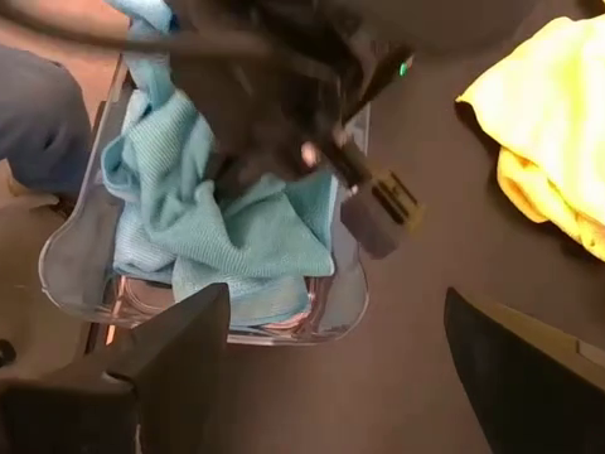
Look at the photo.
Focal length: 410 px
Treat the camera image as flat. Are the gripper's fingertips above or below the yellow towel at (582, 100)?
below
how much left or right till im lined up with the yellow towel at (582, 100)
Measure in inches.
right 9 in
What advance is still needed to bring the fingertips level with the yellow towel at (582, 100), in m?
approx. 0.28 m
